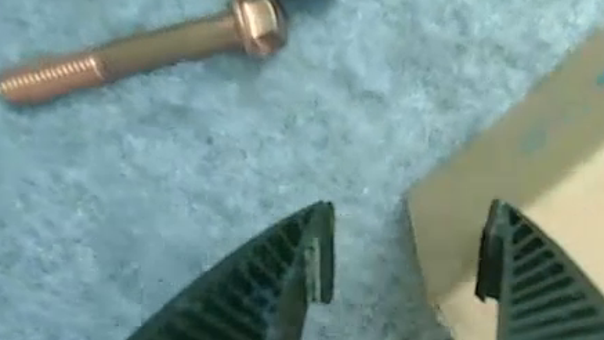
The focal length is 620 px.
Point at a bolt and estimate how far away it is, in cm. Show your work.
Pixel: (249, 28)
Endpoints: (4, 72), (282, 14)
Size in pixels = sqrt((282 - 4)**2 + (72 - 14)**2) = 284 px
Real size ~ 7.2 cm
Distance = focal length * real size / size in pixels = 620 * 7.2 / 284 = 15.7 cm
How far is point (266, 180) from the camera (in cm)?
17.3
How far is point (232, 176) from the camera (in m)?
0.172
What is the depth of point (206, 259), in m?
0.178
